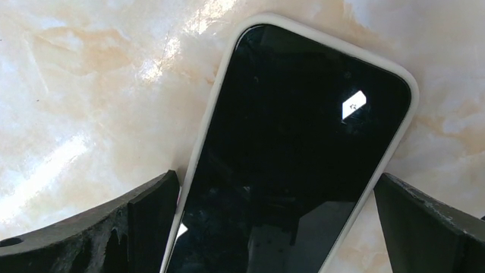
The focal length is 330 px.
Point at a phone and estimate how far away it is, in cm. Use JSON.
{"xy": [313, 102], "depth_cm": 13.1}
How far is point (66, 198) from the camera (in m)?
0.16
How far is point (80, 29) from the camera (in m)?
0.12
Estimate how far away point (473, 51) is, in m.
0.13
